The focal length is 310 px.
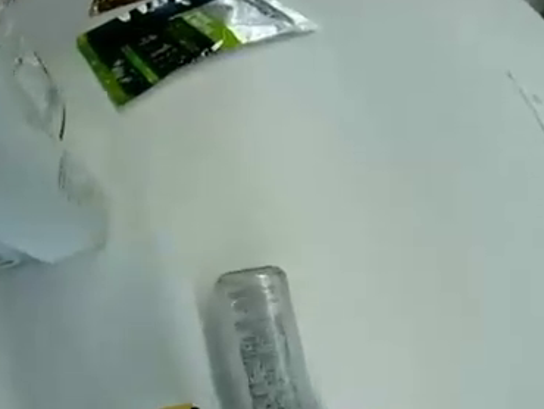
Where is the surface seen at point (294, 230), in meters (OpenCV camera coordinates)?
(0.011, 0.012, 0.148)

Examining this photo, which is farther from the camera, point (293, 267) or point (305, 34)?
point (305, 34)

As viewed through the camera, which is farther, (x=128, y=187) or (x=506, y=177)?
(x=506, y=177)

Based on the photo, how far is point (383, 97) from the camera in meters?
0.195

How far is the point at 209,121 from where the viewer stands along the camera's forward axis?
17.1 cm

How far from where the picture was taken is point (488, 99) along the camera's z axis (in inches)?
8.81

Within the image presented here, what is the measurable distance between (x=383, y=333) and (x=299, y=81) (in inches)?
6.15

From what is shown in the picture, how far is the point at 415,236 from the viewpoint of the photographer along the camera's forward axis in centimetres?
15.5

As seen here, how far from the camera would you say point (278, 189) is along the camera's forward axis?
0.514ft

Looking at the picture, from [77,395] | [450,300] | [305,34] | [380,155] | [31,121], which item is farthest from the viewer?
[305,34]

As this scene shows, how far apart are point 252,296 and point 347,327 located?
0.179ft

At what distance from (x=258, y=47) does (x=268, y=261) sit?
15.2 cm

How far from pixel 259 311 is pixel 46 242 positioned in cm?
9.2

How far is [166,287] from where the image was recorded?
0.429ft

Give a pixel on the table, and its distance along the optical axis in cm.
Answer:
[410,153], 17.8 cm

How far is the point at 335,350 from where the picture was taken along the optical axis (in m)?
0.127

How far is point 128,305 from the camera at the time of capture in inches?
4.94

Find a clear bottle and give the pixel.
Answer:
[268,396]

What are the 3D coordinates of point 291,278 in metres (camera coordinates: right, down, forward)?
(0.009, 0.034, 0.138)
